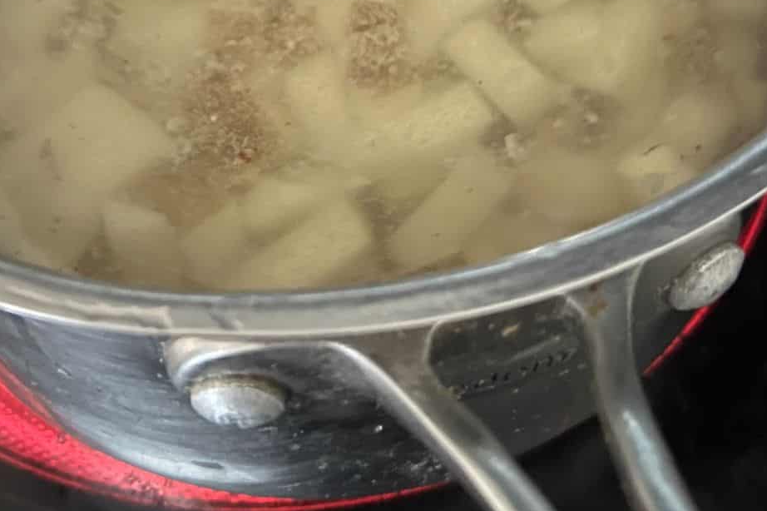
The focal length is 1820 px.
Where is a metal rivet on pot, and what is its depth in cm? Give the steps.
Pixel: (237, 400)
Edge pixels: (189, 395), (284, 404)
Span in pixels = sqrt((284 - 189)^2 + (404 - 395)^2) = 95 px
Actual span: about 1.5 cm
Depth = focal length * actual span / span in pixels = 1820 * 1.5 / 95 = 28.7 cm
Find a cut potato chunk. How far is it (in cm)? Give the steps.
Pixel: (86, 148)
Edge pixels: (2, 172), (165, 131)
Span in pixels = sqrt((165 - 2)^2 + (172 - 131)^2) = 168 px
Actual span: about 3.4 cm
Depth = focal length * actual span / span in pixels = 1820 * 3.4 / 168 = 36.8 cm
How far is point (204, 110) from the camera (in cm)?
37.6
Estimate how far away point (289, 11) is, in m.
0.397
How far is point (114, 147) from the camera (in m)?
0.371
